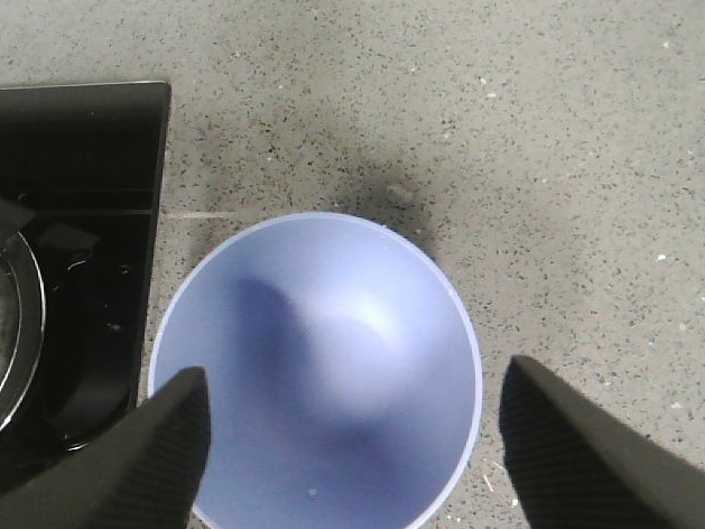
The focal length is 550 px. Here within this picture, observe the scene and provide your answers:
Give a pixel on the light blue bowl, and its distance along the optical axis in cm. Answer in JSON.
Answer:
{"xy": [321, 377], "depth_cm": 30.4}

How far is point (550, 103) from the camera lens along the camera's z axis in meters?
0.323

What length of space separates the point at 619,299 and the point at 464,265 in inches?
3.27

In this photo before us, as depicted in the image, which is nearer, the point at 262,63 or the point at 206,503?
the point at 206,503

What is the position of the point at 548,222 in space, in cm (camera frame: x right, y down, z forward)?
(11.1, -2.4, 30.9)

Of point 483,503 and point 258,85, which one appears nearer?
point 483,503

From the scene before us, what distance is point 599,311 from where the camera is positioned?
0.971 ft

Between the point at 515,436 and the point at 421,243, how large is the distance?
0.210 meters

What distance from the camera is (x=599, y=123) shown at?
31.6cm

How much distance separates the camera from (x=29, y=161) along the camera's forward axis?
1.204ft

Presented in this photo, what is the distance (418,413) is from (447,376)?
30 millimetres

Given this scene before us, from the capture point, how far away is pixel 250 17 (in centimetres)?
36.9

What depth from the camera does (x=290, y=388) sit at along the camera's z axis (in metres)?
0.304

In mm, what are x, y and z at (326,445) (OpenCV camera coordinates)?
(-13, 95, 291)

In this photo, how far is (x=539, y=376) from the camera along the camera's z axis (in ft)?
0.338

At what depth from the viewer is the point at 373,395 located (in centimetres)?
29.7

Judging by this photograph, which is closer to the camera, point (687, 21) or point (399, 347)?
point (399, 347)

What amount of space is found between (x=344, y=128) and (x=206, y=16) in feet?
0.431
